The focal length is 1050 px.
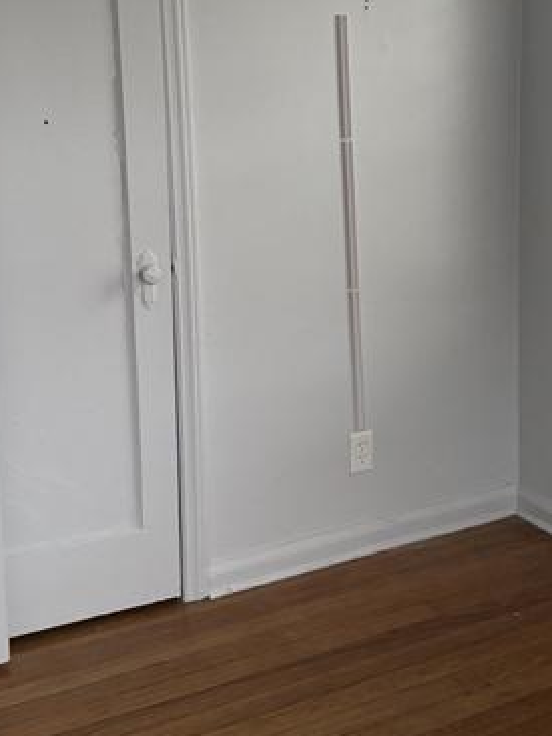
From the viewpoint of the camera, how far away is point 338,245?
10.3ft

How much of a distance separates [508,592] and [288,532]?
0.68m

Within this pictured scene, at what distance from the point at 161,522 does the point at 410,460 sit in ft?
2.77

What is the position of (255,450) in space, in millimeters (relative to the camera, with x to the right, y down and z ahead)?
(-56, 240, 3168)

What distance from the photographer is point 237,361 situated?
308 centimetres

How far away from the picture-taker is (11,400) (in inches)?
111

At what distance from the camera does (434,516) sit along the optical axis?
11.5 ft

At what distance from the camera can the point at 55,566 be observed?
2.96 m

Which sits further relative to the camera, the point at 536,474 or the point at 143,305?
the point at 536,474

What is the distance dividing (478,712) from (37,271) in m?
1.55

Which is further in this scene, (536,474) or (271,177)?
(536,474)

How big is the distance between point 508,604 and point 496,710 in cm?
52

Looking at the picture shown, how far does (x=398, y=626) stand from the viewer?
9.68ft

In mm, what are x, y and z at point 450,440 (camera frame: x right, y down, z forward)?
(580, 237, 3471)

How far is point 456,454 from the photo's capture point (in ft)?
11.5

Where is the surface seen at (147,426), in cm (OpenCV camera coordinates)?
(-35, 16, 299)

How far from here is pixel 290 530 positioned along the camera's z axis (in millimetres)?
3270

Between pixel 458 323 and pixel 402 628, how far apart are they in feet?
3.28

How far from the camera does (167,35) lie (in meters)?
2.75

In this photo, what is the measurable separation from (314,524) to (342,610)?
331 millimetres

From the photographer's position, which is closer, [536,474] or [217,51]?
[217,51]
